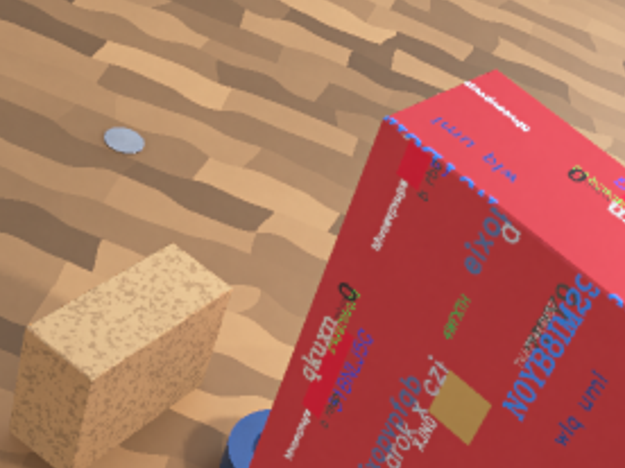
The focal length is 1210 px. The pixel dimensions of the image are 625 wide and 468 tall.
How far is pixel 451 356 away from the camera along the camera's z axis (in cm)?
34.0

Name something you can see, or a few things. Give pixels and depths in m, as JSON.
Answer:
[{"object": "box", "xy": [116, 358], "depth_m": 0.556}]

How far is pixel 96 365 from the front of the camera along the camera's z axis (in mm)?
549

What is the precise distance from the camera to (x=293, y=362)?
388 mm

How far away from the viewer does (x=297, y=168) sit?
2.700 ft
